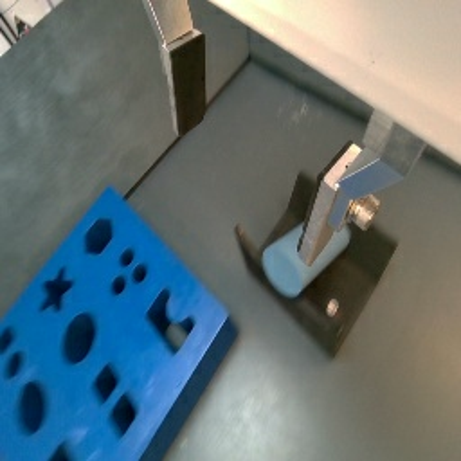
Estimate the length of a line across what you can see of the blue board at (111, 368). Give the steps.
Real size: about 23.4 cm
Opposite edges: (22, 297), (181, 424)
Size in pixels = sqrt((181 - 22)^2 + (424 - 297)^2) = 203 px
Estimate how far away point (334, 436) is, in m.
0.259
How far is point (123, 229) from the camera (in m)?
0.351
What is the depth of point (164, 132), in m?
0.445
